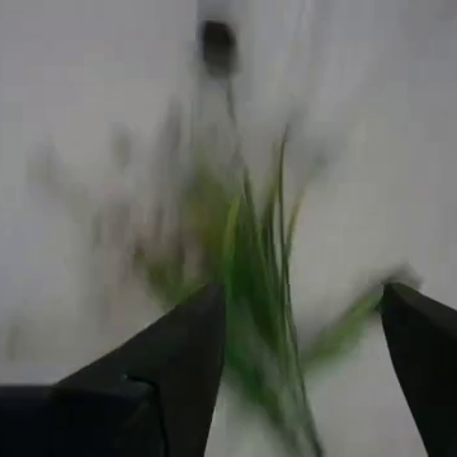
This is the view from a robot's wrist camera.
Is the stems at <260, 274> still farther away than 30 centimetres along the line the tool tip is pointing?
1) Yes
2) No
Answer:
2
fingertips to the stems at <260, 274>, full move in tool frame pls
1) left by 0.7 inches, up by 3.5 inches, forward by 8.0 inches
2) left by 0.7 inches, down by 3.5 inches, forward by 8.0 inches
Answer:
2
